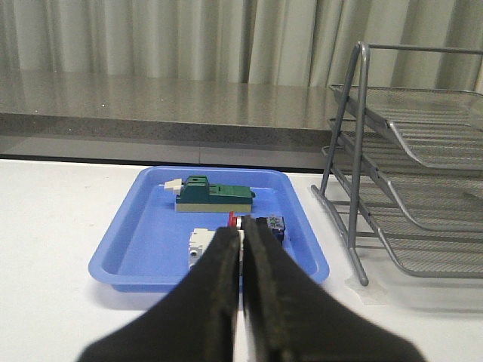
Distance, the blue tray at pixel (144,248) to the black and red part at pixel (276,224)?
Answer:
174mm.
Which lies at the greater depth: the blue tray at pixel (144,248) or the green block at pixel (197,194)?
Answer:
The green block.
